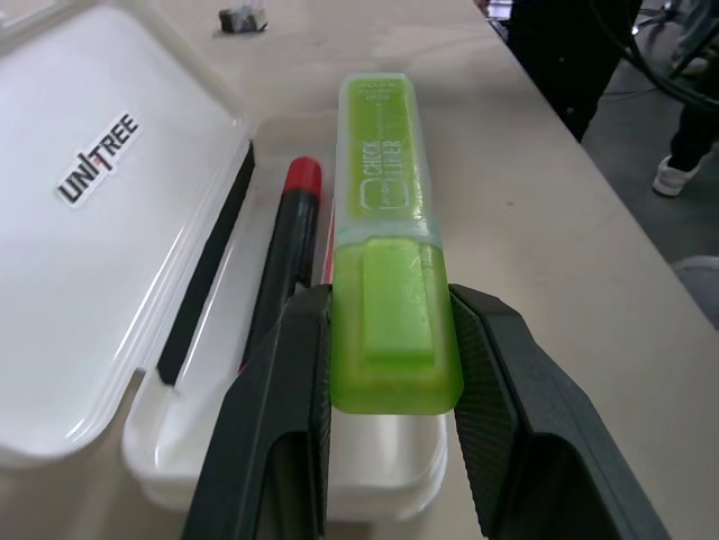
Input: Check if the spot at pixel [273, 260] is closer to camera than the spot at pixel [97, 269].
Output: no
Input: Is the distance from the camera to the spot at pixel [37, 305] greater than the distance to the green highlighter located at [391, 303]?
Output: yes
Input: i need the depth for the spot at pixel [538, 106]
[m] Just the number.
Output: 0.282
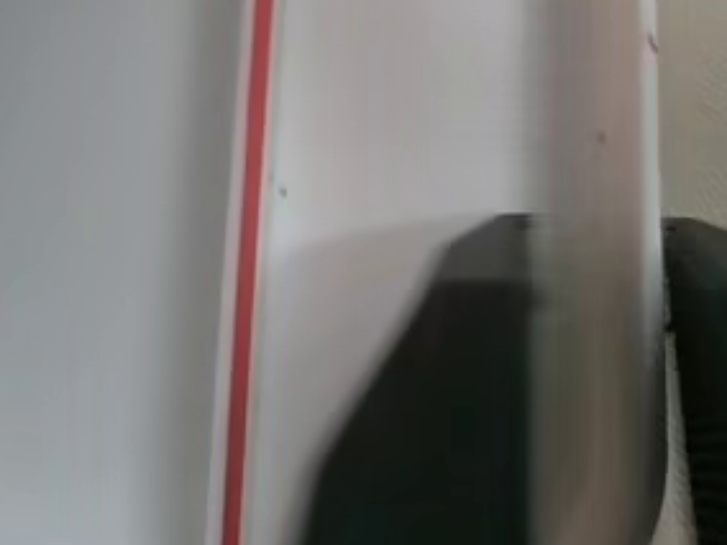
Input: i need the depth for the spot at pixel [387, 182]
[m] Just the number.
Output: 0.118
